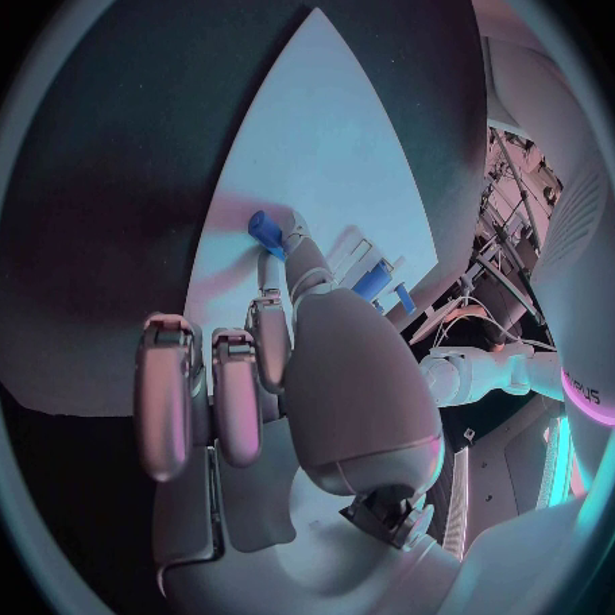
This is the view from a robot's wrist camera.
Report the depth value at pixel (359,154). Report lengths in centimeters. 10.5 cm
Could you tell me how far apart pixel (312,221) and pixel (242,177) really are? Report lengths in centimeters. 5.9 cm
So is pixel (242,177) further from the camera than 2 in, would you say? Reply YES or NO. YES
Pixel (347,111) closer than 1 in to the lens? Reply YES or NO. NO
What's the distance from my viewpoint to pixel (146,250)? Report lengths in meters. 0.084 m
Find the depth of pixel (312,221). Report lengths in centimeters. 13.0 cm
